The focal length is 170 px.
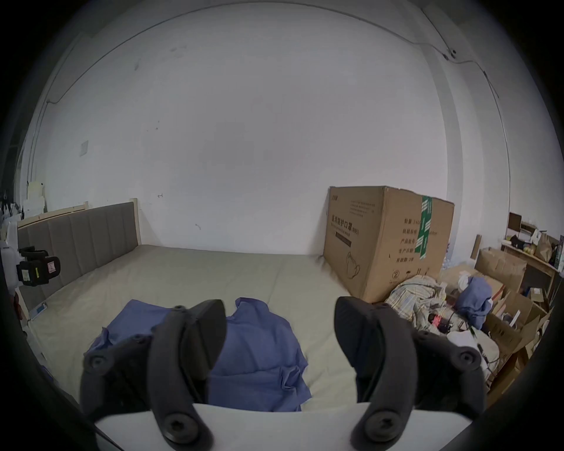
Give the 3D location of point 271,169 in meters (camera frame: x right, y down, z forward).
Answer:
(-0.068, -0.375, 1.071)

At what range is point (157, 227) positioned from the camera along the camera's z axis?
109.0cm

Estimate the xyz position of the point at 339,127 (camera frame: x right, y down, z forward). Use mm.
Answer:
(414, -707, 1019)

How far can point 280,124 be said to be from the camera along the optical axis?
1004mm

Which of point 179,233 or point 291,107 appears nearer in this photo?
point 291,107

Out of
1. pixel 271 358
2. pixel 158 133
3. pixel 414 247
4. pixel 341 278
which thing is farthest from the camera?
pixel 158 133

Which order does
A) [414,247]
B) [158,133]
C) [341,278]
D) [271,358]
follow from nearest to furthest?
[271,358] → [414,247] → [341,278] → [158,133]

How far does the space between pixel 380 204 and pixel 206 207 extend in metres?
1.053

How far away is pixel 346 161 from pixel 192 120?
3.809ft

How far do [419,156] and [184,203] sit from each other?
1988mm

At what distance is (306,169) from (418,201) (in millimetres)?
732

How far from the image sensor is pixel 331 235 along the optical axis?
106.5cm

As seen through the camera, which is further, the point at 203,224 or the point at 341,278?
the point at 203,224

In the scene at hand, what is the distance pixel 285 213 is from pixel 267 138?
1.736 ft

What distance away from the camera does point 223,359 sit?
33.6cm

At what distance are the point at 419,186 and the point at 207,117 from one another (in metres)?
1.813

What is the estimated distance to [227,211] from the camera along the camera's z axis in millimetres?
1110

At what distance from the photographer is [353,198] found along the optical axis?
2.527 ft

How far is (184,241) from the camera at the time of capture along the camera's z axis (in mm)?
1127

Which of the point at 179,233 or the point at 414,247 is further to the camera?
the point at 179,233

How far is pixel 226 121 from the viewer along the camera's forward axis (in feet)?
3.194

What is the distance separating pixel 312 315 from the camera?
56.1 centimetres

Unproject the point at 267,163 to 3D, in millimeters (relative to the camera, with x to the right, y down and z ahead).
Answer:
(-97, -418, 1060)
